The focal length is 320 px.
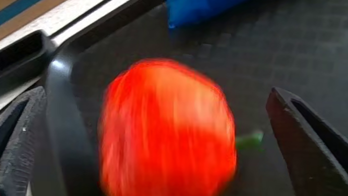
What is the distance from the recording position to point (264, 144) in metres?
0.193

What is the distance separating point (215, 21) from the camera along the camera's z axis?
0.804ft

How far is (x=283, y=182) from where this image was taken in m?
0.182

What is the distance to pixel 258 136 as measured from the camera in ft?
0.637

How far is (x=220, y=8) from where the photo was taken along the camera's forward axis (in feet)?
0.759

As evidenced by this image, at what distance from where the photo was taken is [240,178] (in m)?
0.187

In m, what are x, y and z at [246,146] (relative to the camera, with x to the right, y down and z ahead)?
(0.041, 0.029, 0.194)

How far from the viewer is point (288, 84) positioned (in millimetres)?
206

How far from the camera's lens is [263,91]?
0.680ft
